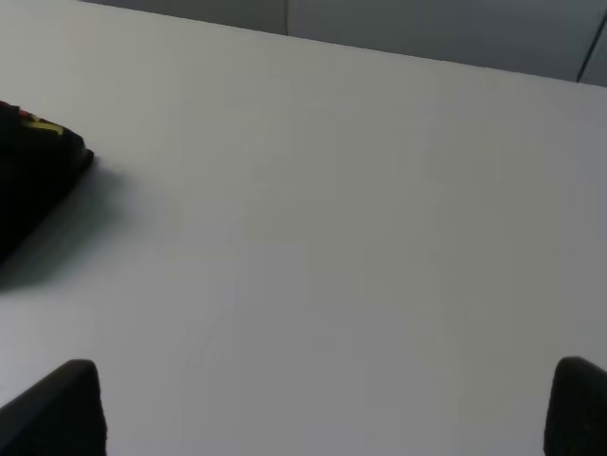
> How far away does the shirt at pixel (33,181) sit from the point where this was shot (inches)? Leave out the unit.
17.8
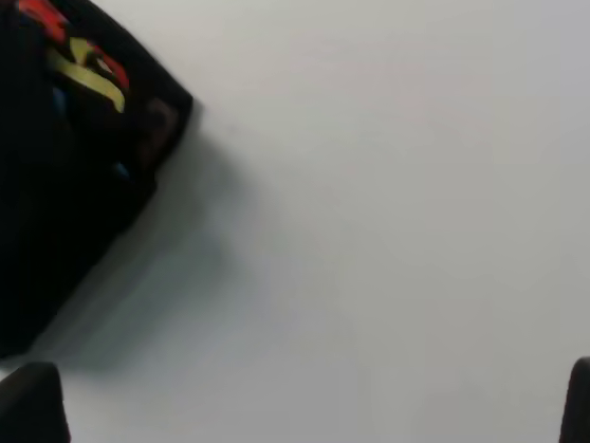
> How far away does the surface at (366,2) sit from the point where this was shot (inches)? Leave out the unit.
11.6
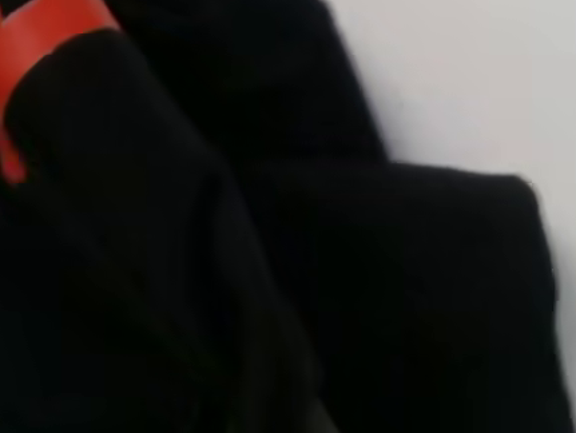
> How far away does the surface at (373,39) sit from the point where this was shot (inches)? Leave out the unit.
9.4
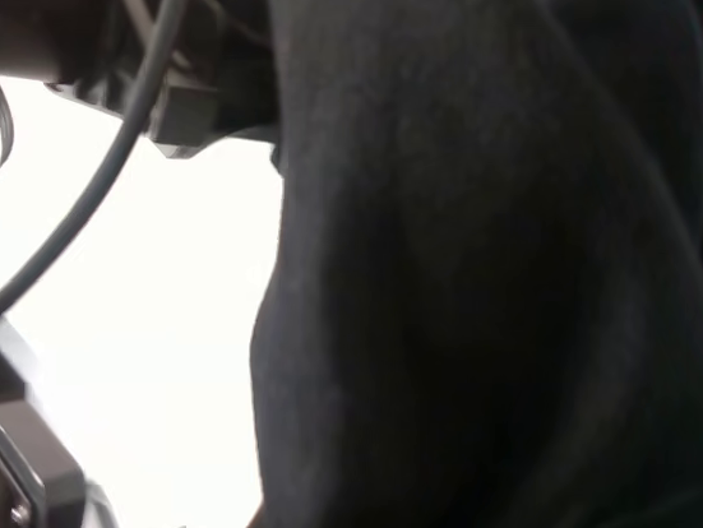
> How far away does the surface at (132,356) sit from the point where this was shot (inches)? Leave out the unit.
18.4
